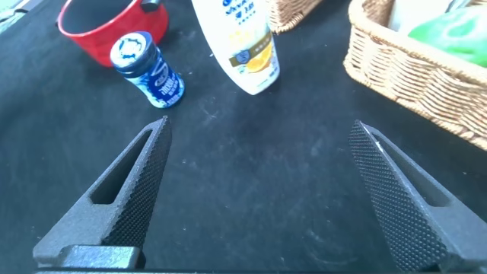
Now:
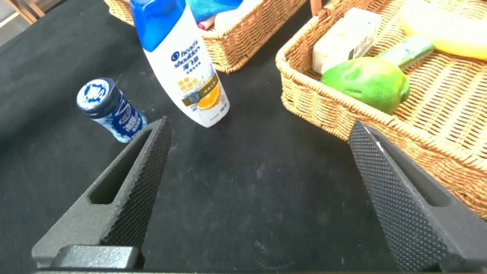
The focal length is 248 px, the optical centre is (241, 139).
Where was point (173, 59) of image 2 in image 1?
[224, 4]
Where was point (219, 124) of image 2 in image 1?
[267, 91]
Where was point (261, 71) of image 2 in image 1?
[317, 32]
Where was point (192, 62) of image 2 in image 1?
[247, 9]
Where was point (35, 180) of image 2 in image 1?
[70, 141]
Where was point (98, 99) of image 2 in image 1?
[134, 55]
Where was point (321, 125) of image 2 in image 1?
[396, 98]
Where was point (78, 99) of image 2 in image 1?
[112, 54]
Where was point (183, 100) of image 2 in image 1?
[230, 60]
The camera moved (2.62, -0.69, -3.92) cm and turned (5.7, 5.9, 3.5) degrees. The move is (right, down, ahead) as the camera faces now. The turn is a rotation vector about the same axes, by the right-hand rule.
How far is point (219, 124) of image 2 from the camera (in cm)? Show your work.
Same point in image 1: (267, 91)
Lens distortion: small
Corrected for the turn = (267, 91) rotated by (-5.7, -5.9, -3.5) degrees = (239, 116)
Parallax in x = 239 − 219 = 20 px
Pixels from centre = 239 − 241 = -2 px
Depth = (focal length × move right − pixels from centre × move ahead) ÷ parallax = (248 × 2.62 − (-2) × (-3.92)) ÷ 20 = (649.76 − 7.84) ÷ 20 = 641.92 ÷ 20 = 32.1 cm
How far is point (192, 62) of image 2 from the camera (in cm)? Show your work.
Same point in image 1: (247, 9)
Lens distortion: small
Corrected for the turn = (247, 9) rotated by (-5.7, -5.9, -3.5) degrees = (215, 39)
Parallax in x = 215 − 192 = 23 px
Pixels from centre = 215 − 241 = -26 px
Depth = (focal length × move right − pixels from centre × move ahead) ÷ parallax = (248 × 2.62 − (-26) × (-3.92)) ÷ 23 = (649.76 − 101.92) ÷ 23 = 547.84 ÷ 23 = 23.8 cm
